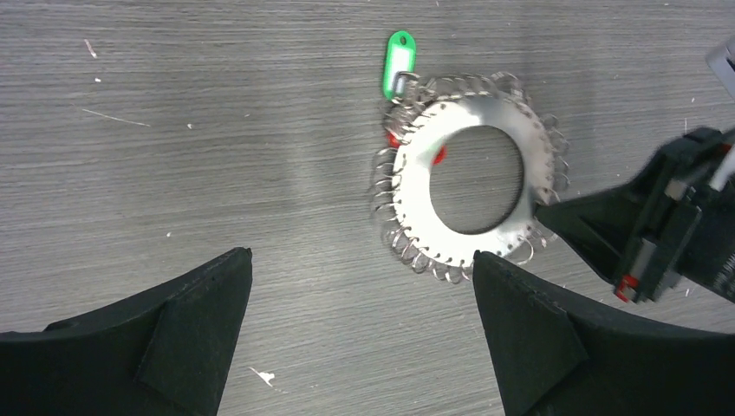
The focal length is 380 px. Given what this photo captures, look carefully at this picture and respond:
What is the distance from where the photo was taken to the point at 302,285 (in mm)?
277

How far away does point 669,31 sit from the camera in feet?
1.066

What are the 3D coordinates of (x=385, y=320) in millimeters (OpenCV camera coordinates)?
(14, 88, 300)

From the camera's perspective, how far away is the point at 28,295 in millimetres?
232

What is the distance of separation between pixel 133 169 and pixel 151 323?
7.63 inches

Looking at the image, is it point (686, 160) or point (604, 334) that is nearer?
point (604, 334)

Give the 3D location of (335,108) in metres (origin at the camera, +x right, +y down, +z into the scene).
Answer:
(-0.022, -0.071, 0.262)

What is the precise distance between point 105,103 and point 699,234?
0.348 m

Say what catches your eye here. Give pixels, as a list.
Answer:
- flat silvery holed-disc keyring [413,186]

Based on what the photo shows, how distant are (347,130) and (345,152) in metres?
0.015

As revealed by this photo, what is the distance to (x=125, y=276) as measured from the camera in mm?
245

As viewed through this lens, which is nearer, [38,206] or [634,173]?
[38,206]

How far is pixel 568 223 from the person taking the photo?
28.1cm

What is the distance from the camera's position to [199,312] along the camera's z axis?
0.102m

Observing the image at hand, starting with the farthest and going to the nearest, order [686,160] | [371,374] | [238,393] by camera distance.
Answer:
[371,374] → [238,393] → [686,160]

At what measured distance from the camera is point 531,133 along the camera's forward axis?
305 mm

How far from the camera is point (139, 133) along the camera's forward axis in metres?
0.233

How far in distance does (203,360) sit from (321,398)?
22.2cm
